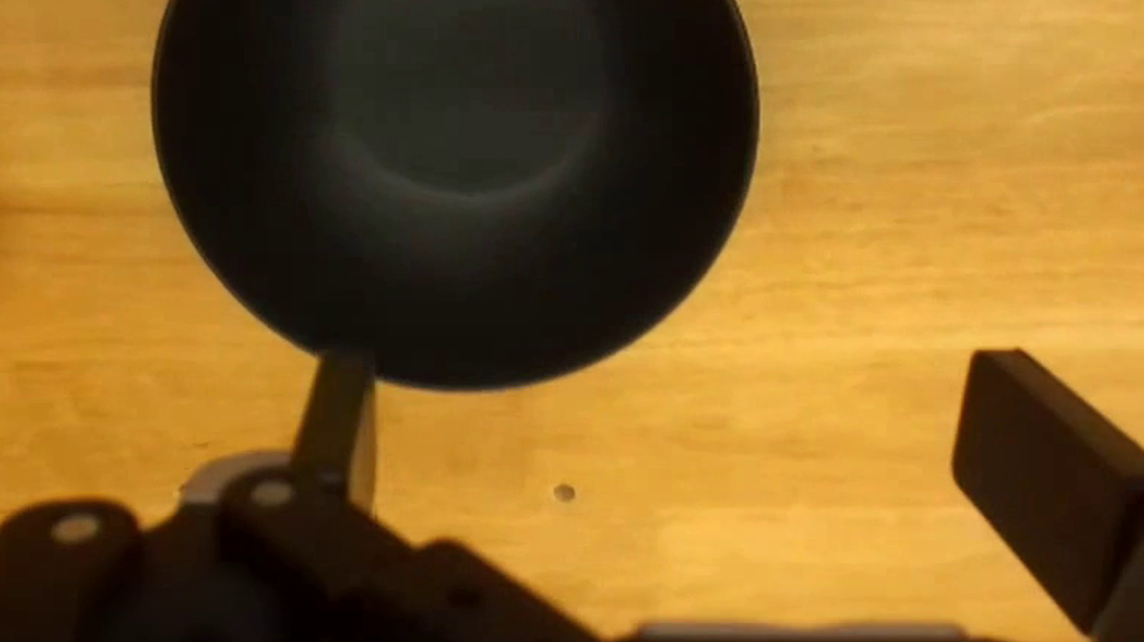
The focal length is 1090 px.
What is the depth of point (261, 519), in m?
0.110
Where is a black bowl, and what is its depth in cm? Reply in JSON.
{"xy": [454, 67], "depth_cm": 36.0}
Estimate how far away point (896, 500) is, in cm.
45.2
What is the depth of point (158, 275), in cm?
41.9
